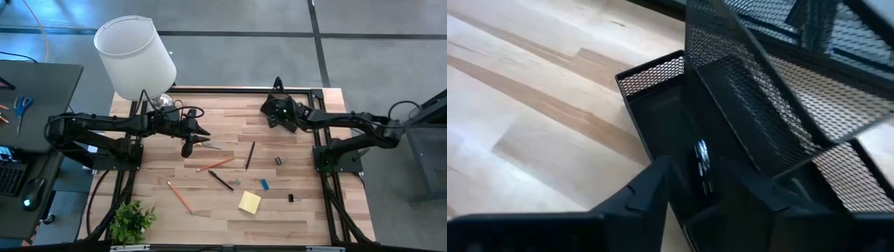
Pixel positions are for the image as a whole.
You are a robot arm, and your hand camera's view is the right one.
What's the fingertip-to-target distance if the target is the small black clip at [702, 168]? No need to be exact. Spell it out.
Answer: two inches
